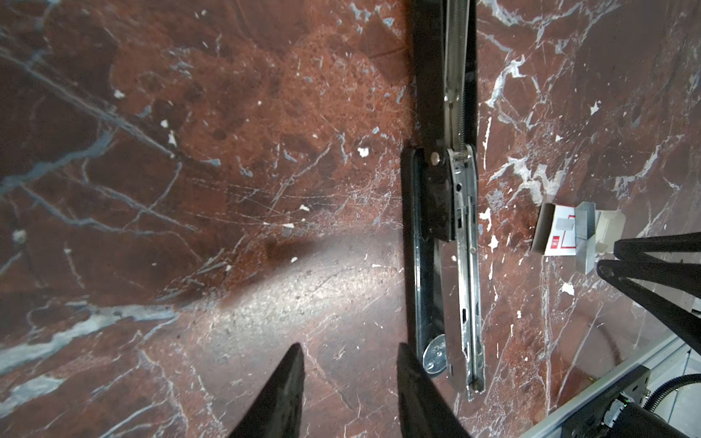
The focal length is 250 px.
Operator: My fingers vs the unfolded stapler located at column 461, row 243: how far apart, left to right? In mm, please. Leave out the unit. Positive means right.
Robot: +63
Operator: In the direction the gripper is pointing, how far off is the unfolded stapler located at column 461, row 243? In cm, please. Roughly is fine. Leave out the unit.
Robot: 5
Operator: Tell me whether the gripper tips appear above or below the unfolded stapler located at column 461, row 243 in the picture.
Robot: below
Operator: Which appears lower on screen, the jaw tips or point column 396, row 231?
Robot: the jaw tips
